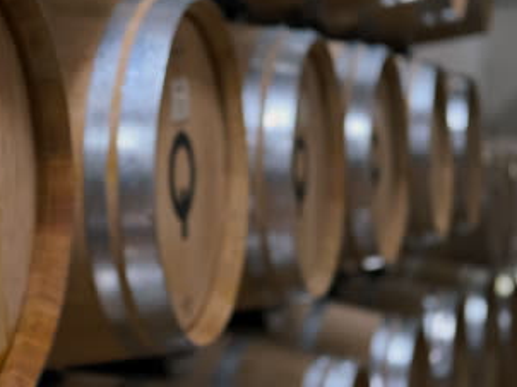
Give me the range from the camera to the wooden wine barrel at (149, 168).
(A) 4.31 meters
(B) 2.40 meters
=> (B)
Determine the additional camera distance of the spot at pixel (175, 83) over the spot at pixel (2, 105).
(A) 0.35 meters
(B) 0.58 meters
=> (B)
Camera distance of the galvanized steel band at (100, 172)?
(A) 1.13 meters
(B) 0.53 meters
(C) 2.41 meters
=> (C)
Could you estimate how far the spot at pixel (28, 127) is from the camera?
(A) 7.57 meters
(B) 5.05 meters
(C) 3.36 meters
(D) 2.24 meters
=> (D)
